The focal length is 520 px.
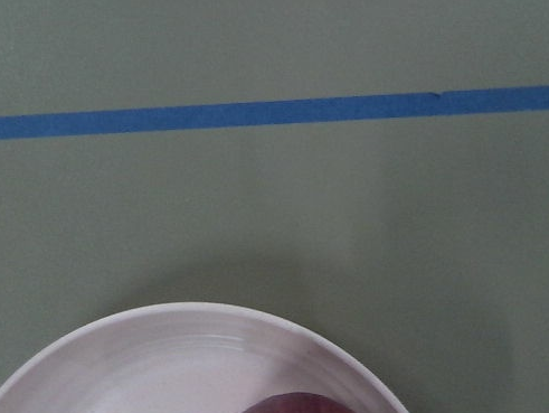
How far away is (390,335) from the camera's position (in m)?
0.215

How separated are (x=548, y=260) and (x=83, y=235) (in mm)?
196

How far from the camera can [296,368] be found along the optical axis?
210 mm

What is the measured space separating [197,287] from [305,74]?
0.101 m

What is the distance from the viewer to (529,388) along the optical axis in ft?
0.686

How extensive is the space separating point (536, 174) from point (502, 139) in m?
0.020

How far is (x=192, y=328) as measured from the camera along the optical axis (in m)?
0.206

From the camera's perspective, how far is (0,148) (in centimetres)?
23.1

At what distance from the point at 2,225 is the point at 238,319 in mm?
115

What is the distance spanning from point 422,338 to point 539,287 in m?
0.052

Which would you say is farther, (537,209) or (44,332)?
(44,332)

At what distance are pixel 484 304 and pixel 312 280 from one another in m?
0.071

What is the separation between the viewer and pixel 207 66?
222 mm

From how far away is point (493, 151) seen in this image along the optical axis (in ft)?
0.692

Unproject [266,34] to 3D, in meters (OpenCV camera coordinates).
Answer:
(-0.003, -0.073, 0.220)

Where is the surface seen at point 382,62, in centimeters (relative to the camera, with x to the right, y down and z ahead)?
(4.5, -6.0, 21.5)

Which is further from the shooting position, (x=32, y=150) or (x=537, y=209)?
(x=32, y=150)

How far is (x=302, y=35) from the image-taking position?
21.8cm

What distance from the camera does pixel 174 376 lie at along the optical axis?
217 millimetres

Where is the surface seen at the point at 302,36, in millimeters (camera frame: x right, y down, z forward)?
(12, -72, 218)
